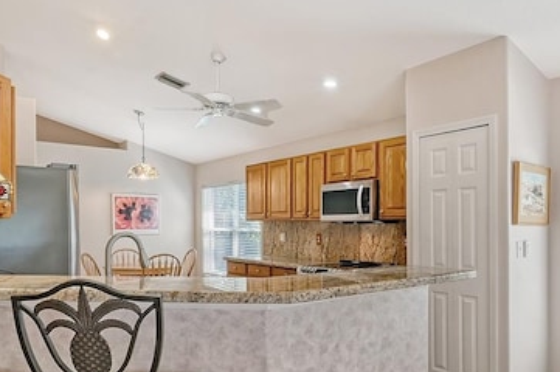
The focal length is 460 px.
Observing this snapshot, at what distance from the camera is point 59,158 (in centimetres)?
664

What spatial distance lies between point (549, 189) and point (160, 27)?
3164 mm

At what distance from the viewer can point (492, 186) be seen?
3.09 m

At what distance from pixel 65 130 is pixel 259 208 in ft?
10.8

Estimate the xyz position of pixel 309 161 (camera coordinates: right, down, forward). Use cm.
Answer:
(32, -25, 508)

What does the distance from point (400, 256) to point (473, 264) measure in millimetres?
1162

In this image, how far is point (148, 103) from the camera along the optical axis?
5361 mm

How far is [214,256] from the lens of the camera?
735 centimetres

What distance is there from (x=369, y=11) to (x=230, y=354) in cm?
226

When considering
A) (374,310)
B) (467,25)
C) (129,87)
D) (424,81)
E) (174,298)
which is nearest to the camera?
(174,298)

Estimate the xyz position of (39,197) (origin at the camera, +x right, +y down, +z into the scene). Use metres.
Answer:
(-1.85, 0.10, 3.57)

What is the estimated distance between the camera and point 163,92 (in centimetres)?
493

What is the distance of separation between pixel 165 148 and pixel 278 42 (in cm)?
402

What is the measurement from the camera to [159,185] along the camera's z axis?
7347mm

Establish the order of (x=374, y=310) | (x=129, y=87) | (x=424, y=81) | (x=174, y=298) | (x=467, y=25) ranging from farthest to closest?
(x=129, y=87) > (x=424, y=81) > (x=467, y=25) > (x=374, y=310) > (x=174, y=298)

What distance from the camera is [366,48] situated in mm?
3456

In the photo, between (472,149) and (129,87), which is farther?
(129,87)

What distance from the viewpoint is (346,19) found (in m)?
3.10

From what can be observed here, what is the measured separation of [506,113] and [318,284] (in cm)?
207

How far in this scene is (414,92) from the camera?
3.64 meters

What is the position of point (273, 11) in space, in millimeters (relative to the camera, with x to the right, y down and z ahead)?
(-40, -1135, 3143)

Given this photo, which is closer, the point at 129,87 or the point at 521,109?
the point at 521,109

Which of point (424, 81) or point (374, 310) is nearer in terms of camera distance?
point (374, 310)
